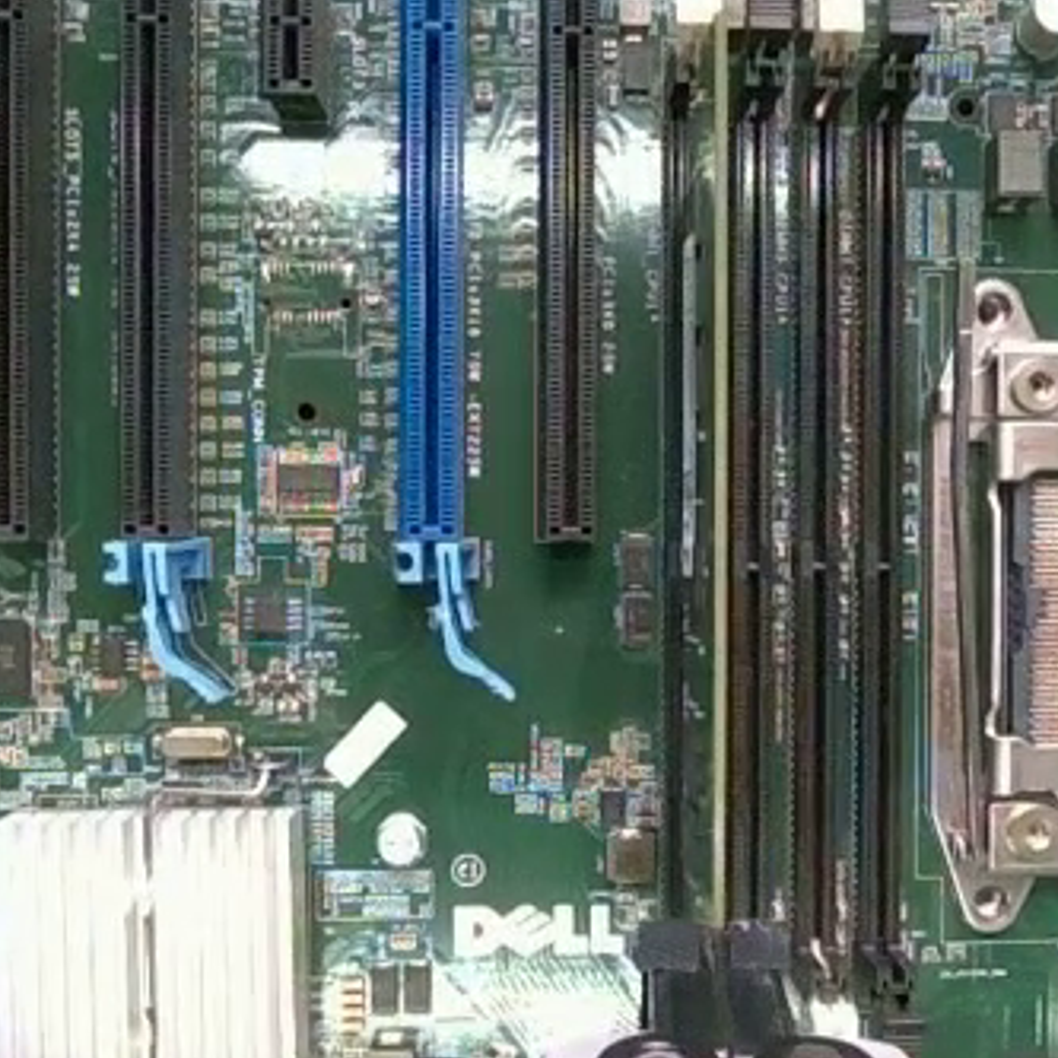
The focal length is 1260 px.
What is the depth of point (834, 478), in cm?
19.5
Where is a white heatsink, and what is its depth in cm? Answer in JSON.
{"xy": [230, 862], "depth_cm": 18.2}
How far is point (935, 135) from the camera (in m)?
0.20
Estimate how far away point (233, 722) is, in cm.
19.0
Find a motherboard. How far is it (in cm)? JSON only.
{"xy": [652, 338], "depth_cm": 19.4}
